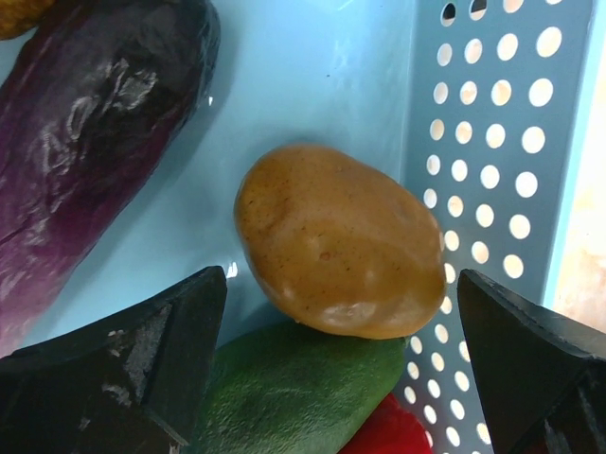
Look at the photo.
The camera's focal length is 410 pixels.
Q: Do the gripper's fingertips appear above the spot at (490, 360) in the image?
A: yes
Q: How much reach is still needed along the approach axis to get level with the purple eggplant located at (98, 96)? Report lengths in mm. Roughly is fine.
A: approx. 11 mm
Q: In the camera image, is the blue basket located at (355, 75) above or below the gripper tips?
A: above
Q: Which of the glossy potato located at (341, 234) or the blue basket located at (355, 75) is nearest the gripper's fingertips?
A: the glossy potato
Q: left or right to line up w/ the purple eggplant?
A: left
